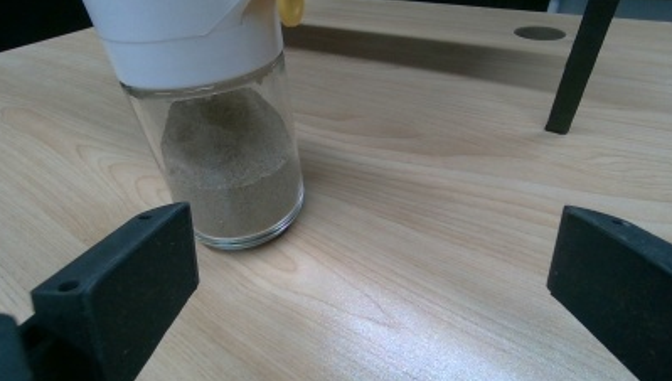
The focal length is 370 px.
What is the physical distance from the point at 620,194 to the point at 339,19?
1.212 ft

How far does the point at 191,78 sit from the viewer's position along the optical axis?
0.114 m

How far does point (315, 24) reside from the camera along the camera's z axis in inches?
17.24

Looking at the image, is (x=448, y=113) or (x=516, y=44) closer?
(x=448, y=113)

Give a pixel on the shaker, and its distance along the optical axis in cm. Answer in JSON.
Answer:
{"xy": [226, 147], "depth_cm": 13.3}

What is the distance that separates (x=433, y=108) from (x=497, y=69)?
0.095 meters

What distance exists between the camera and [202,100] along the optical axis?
0.393 ft

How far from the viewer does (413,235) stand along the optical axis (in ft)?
0.557

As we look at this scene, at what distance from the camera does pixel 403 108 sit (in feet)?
0.871

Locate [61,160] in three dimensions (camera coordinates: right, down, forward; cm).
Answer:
(-17.4, -1.9, 23.1)

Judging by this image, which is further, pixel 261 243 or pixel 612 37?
pixel 612 37

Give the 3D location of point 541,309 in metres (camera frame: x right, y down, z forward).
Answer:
(0.078, 0.045, 0.138)

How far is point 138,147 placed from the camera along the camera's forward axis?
0.241 meters

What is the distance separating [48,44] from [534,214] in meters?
0.521

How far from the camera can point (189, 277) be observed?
0.088 metres

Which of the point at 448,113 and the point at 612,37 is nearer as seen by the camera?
the point at 448,113

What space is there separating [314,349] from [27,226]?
0.163 metres

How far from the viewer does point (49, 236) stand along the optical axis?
17.9cm
